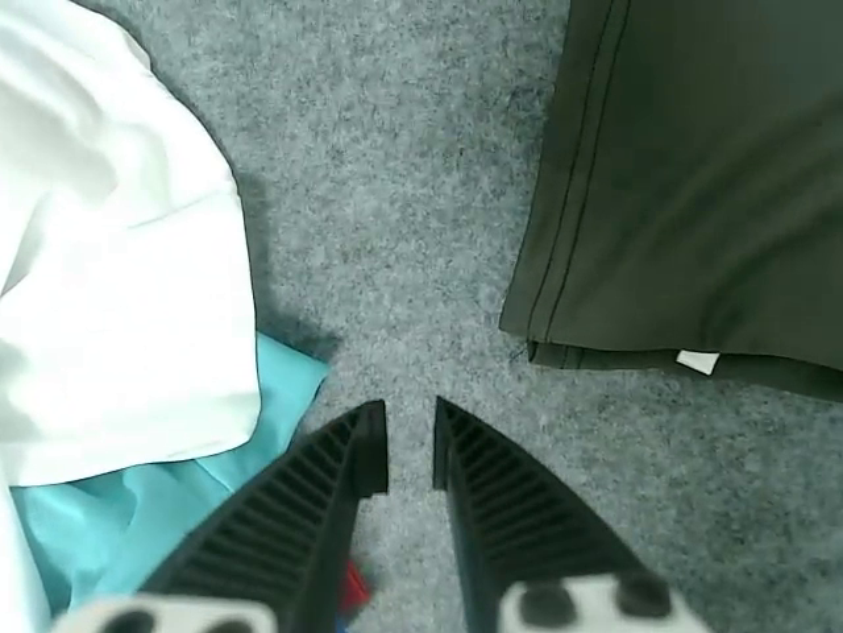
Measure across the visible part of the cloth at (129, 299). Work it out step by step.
True size ≈ 15.6 cm
Edge pixels: (129, 37), (129, 464)
Apparent size = 464 − 37 = 427 px
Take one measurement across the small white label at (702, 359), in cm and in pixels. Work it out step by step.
True size ≈ 1.3 cm
Edge pixels: (681, 351), (715, 365)
Apparent size = √((715 − 681)² + (365 − 351)²) = 37 px
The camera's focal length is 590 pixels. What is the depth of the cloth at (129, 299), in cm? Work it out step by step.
Distance from the camera = focal length × true size / apparent size = 590 × 15.6 / 427 = 21.6 cm
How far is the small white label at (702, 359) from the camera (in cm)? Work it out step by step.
Distance from the camera = focal length × true size / apparent size = 590 × 1.3 / 37 = 20.7 cm
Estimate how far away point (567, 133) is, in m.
0.218
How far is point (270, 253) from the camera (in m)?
0.235
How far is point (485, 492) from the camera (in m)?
0.101
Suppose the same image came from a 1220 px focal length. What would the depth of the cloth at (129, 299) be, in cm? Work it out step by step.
Distance from the camera = focal length × true size / apparent size = 1220 × 15.6 / 427 = 44.6 cm
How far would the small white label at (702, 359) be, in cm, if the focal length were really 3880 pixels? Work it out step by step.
Distance from the camera = focal length × true size / apparent size = 3880 × 1.3 / 37 = 136.3 cm
